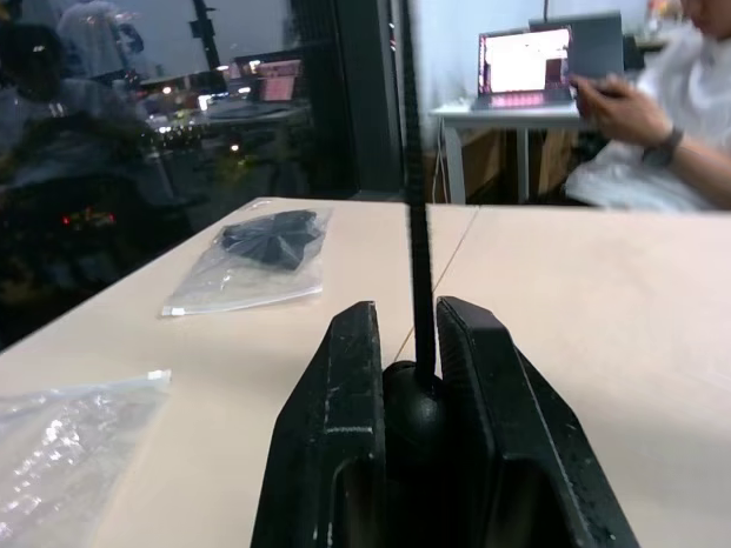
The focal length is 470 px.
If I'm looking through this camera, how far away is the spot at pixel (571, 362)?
35.5cm
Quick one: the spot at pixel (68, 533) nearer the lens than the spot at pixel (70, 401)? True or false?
True
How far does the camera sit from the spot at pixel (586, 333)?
38.3cm
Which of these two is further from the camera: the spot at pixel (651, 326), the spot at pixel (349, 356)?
The spot at pixel (651, 326)
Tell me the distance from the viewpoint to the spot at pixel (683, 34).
87.6cm
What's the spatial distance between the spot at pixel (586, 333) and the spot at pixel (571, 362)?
4.2cm
